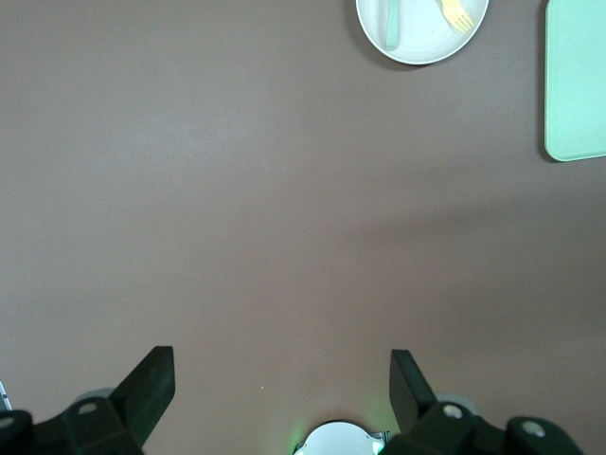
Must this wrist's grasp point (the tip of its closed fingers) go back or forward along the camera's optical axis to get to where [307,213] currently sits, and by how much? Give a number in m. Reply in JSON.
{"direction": "forward", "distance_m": 0.481}

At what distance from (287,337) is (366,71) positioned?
493 millimetres

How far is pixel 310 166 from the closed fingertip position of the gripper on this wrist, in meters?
0.49

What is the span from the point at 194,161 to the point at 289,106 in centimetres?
18.7

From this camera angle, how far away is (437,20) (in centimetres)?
57.0

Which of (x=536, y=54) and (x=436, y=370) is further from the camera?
(x=436, y=370)

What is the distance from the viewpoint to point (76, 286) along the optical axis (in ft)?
2.25

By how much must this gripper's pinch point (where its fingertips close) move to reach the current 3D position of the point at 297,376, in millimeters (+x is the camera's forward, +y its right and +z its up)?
(554, -6, -222)

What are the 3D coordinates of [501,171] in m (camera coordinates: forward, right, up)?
(0.621, 0.333, 0.103)

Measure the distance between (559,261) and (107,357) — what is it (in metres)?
0.87

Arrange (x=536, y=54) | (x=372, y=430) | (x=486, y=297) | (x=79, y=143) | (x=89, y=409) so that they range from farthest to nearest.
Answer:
1. (x=372, y=430)
2. (x=486, y=297)
3. (x=79, y=143)
4. (x=536, y=54)
5. (x=89, y=409)

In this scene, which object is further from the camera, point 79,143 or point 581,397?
point 581,397

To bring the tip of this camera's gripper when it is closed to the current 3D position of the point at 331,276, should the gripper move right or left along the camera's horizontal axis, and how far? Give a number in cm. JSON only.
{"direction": "right", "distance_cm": 5.7}

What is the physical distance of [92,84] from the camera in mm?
606

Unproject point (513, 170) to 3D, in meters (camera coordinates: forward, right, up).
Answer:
(0.620, 0.353, 0.104)

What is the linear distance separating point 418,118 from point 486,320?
0.39m

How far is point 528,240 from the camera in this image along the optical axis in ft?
2.12

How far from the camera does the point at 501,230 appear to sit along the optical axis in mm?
644

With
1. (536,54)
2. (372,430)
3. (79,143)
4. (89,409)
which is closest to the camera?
(89,409)

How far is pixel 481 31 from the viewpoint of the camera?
22.62 inches

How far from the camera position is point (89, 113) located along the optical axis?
2.022 feet

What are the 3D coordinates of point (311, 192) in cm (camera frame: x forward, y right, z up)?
(63.7, 0.9, 6.7)

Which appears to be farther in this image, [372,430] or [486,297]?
[372,430]

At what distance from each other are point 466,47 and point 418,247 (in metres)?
0.34

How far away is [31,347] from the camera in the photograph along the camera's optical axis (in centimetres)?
71.8

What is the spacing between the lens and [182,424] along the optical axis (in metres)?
0.75

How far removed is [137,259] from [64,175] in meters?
0.19
